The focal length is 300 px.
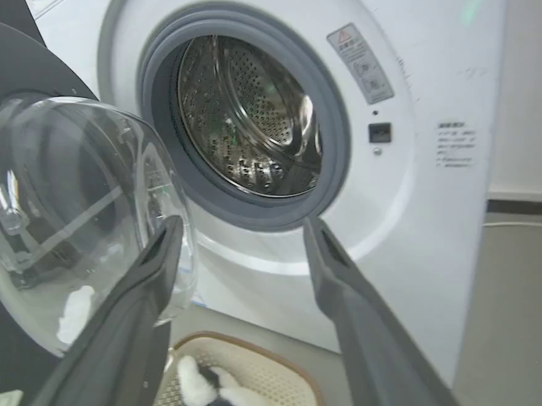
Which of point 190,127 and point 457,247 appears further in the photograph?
point 190,127

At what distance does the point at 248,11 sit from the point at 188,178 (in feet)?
0.988

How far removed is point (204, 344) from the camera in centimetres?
56.8

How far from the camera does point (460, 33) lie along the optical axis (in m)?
0.241

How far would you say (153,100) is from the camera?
46.2 cm

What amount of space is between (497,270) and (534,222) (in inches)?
7.74

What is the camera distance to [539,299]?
64.4cm

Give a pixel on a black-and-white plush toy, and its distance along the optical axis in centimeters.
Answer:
(211, 389), 49.8 centimeters

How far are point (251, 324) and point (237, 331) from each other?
38 mm

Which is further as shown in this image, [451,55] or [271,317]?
[271,317]

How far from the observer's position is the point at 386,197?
37.3 centimetres

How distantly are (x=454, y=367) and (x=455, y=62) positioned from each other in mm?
462

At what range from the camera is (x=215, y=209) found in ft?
1.791

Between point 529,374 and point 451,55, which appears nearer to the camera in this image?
point 451,55

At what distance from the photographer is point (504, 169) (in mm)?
802

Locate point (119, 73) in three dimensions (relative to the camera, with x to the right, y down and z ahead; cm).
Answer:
(-23.4, -20.3, 44.9)

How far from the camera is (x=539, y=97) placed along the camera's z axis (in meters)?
0.687

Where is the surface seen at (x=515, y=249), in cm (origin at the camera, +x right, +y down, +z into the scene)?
(57.2, 10.9, 75.8)
